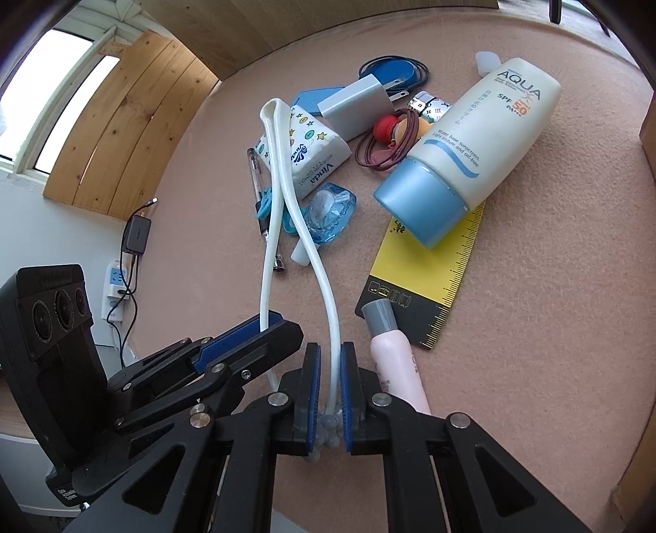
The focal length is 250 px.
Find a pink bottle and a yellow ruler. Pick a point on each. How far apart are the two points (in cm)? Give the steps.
Pink bottle: at (394, 361), depth ≈ 10.9 cm
Yellow ruler: at (435, 279), depth ≈ 12.2 cm
Gap across the image ≈ 4.5 cm
Depth gap = 12.2 − 10.9 = 1.3 cm
Straight-line distance = √(gap across the image² + depth gap²) = √(4.5² + 1.3²) = 4.7 cm
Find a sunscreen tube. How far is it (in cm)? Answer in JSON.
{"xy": [472, 144], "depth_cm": 8.8}
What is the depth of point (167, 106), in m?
0.355
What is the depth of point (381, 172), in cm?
15.0
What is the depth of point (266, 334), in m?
0.115
